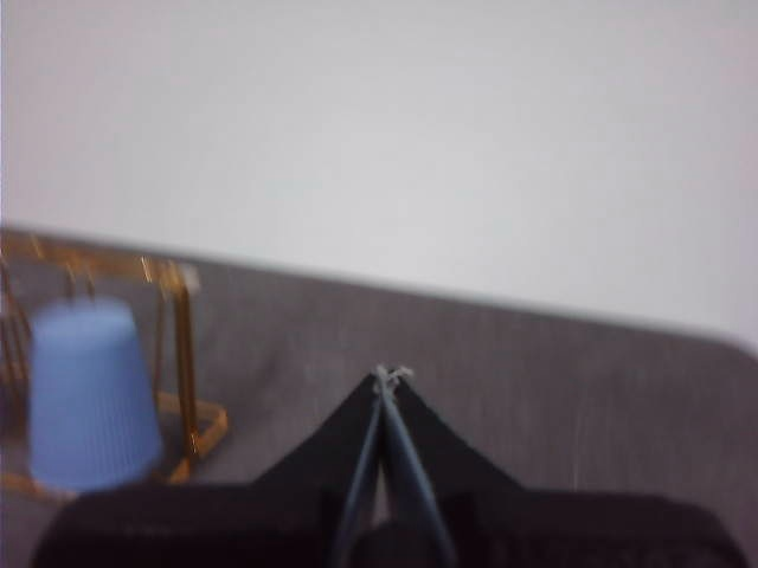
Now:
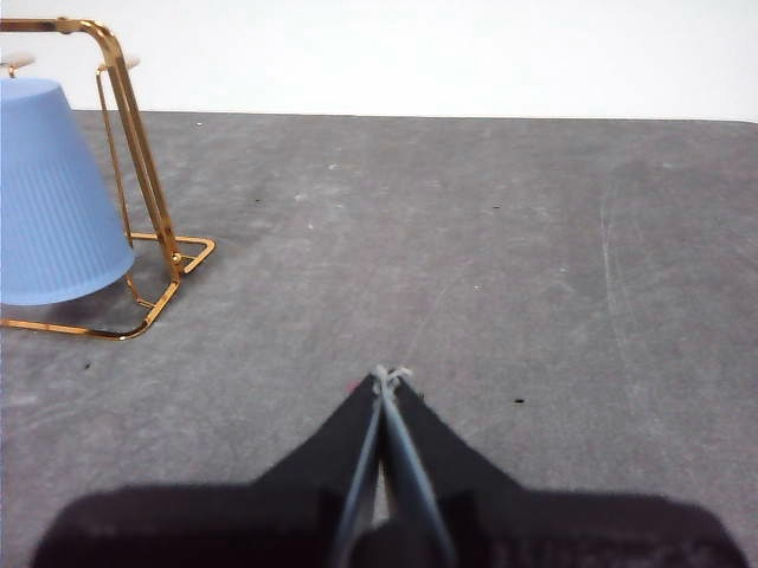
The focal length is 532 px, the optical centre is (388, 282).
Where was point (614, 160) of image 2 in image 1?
[592, 366]
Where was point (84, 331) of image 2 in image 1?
hidden
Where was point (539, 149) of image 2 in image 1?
[527, 343]
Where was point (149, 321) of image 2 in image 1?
hidden
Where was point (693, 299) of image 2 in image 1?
hidden
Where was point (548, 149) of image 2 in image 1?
[536, 345]
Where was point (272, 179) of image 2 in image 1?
[288, 349]
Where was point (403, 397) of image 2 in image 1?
on the gripper
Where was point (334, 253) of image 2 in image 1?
hidden
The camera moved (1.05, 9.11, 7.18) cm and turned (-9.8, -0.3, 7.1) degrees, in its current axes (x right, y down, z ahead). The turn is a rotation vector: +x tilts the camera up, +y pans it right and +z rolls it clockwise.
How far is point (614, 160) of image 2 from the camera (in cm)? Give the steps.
Same point in image 1: (592, 366)
Lens distortion: small
Without the rotation = (592, 366) rotated by (9.8, 0.3, -7.1) degrees = (597, 249)
Shift in y = 249 − 160 = 89 px
Pixels from centre = 249 − 282 = -33 px
Depth = (focal length × move down − pixels from centre × move ahead) ÷ shift = (532 × 9.11 − (-33) × 7.18) ÷ 89 = (4846.52 − (-236.94)) ÷ 89 = 5083.46 ÷ 89 = 57.1 cm
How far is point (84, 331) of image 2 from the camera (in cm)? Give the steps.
Same point in image 1: hidden, so can't triangulate
Estimated depth ≈ 33.5 cm
